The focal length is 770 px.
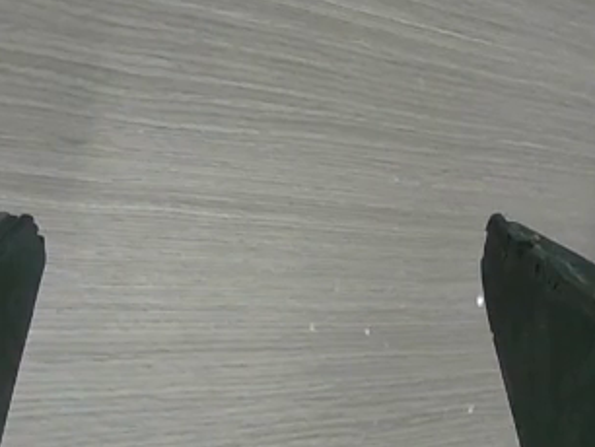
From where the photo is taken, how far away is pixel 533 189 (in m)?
0.450

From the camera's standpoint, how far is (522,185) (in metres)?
0.445

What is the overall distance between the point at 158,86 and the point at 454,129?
0.561ft

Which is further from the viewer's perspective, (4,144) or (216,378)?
(216,378)

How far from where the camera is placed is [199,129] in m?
0.327

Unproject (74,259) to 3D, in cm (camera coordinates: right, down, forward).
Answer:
(-8.9, 1.4, 30.5)

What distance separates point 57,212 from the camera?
0.977 feet

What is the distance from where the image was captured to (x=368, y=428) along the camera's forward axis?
1.326ft

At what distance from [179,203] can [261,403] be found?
0.105 m

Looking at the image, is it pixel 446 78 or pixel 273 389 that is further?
pixel 446 78

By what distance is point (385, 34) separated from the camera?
375 millimetres

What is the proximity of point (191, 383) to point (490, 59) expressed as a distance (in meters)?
0.234

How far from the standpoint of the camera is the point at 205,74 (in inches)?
12.75

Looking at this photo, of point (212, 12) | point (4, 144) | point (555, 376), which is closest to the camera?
point (555, 376)

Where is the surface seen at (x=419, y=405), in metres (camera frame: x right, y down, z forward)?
(0.065, 0.096, 0.421)

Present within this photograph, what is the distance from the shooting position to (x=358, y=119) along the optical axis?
373mm

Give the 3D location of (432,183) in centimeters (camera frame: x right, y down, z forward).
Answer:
(7.1, -2.2, 40.6)

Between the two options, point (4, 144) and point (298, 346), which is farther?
point (298, 346)

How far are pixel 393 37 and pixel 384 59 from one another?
1.3 centimetres

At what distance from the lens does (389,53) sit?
378 millimetres

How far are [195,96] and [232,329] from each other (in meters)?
0.106

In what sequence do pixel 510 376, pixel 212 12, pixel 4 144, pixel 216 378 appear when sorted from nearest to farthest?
pixel 510 376
pixel 4 144
pixel 212 12
pixel 216 378

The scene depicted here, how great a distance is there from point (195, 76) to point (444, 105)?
0.479ft
